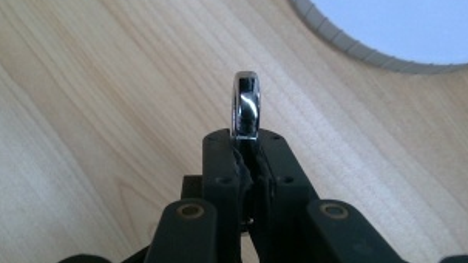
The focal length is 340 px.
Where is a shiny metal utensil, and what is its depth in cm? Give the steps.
Pixel: (246, 105)
Endpoints: (246, 71), (246, 138)
Apparent size = 138 − 71 = 67 px
Actual size ≈ 2.0 cm
Depth = focal length × actual size / apparent size = 340 × 2.0 / 67 = 10.1 cm
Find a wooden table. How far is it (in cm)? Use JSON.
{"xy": [40, 92], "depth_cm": 19.1}
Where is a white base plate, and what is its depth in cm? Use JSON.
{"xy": [348, 44], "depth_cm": 18.2}
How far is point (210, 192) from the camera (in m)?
0.079
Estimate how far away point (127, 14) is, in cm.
19.3
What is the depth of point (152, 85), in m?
0.190
